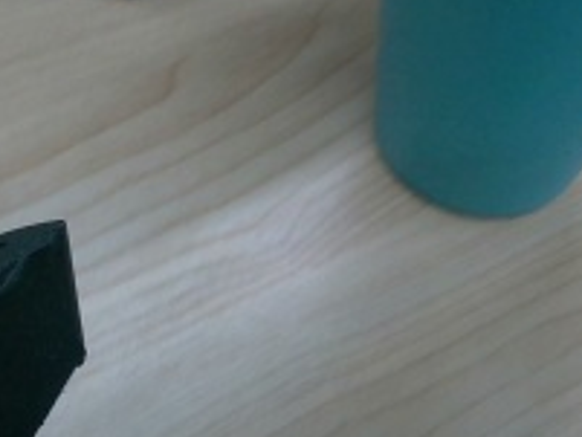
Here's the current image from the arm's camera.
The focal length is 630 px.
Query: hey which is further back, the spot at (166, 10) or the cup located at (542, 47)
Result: The spot at (166, 10)
